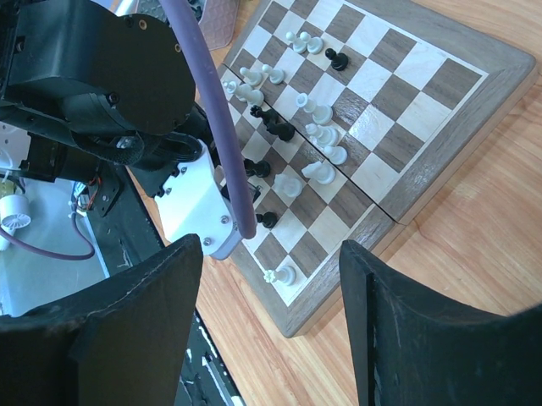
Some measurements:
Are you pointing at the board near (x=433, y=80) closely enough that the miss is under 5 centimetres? nope
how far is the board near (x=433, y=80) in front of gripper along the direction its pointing ~16.6 centimetres
